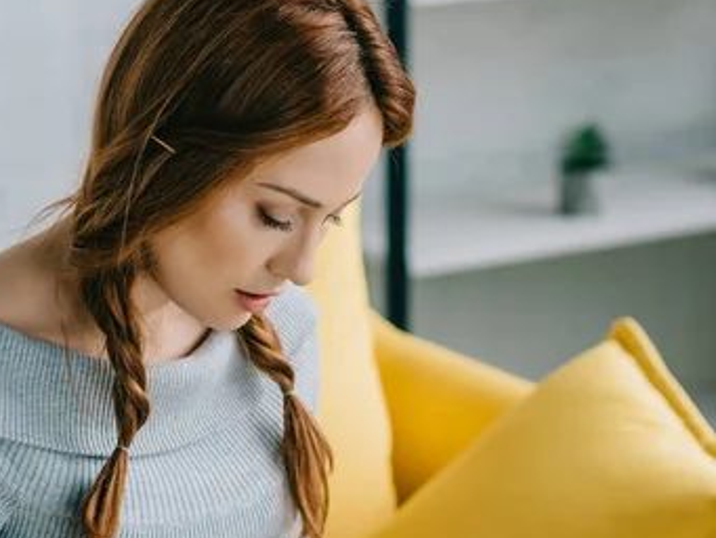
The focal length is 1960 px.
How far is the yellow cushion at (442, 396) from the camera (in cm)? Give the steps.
Endpoints: (399, 330), (399, 503)
Actual size ≈ 19.2 cm
Apparent size = 503 - 330 = 173 px
Distance from the camera = focal length × actual size / apparent size = 1960 × 19.2 / 173 = 217.5 cm
